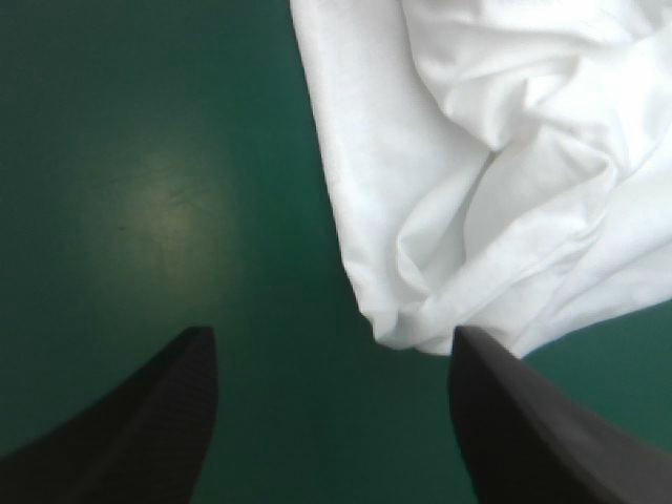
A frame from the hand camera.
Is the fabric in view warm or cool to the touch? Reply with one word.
Unknown

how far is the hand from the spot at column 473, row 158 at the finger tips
3.9 in.

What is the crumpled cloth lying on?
A dark green surface

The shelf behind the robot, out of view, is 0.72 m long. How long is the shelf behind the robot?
0.72 m

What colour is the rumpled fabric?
The rumpled fabric is white.

